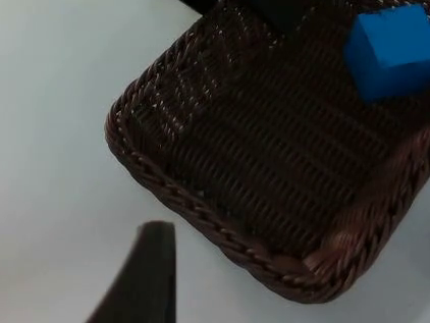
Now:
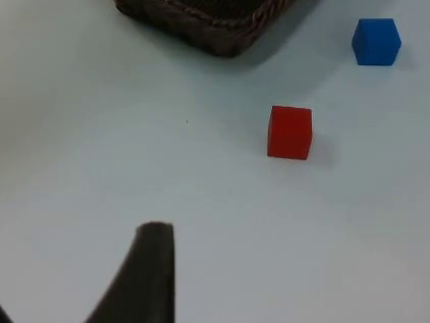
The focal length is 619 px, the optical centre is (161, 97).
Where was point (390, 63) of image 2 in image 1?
out of view
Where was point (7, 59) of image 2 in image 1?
[25, 254]
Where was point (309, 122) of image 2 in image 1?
out of view
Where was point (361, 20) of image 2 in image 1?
out of view
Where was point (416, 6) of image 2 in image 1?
out of view
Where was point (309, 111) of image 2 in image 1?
out of view
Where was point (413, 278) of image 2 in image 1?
out of view
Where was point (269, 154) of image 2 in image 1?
out of view
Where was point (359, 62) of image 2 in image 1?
out of view
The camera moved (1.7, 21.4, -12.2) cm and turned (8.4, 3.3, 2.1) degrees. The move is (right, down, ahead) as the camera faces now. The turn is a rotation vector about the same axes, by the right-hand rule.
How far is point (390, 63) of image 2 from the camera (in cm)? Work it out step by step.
Match in image 1: out of view, so can't triangulate
Depth ≈ 53.0 cm
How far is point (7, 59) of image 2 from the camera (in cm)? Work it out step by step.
Match in image 1: (25, 254)
Lens distortion: small
With the camera's turn undone = (25, 254) rotated by (-8.4, -3.3, -2.1) degrees = (-13, 364)
Shift in y = 364 - 59 = 305 px
Pixels from centre = 364 - 97 = 267 px
Depth = (focal length × move down - pixels from centre × move ahead) / shift = (619 × 21.4 - 267 × (-12.2)) / 305 = (13246.6 - (-3257.4)) / 305 = 16504 / 305 = 54.1 cm
